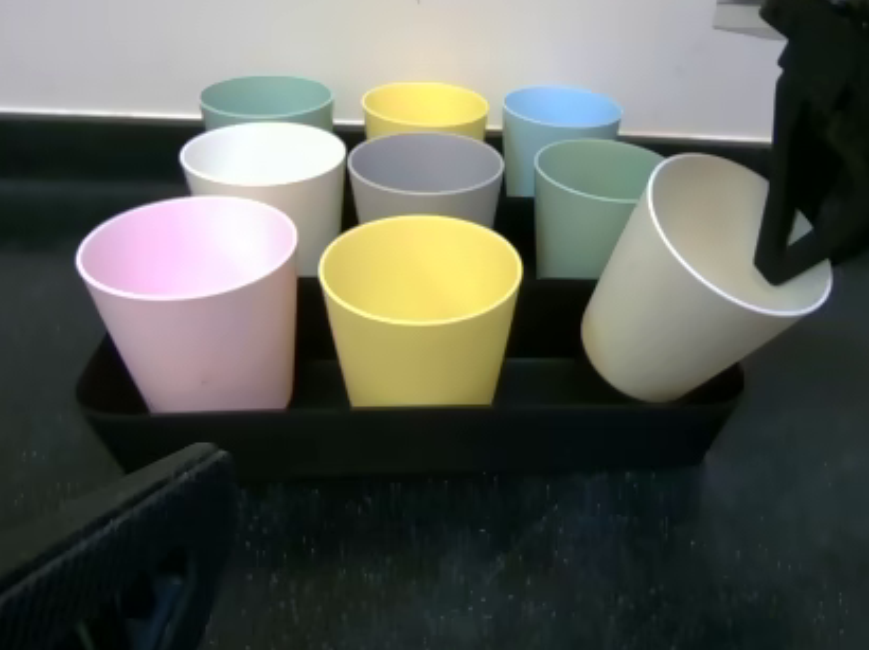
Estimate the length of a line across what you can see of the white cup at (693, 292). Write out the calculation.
True span ≈ 7.1 cm
Edges: (631, 211), (745, 359)
Span in pixels = √((745 - 631)² + (359 - 211)²) = 187 px
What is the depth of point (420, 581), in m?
0.249
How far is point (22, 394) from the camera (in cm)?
31.2
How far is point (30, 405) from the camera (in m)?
0.307
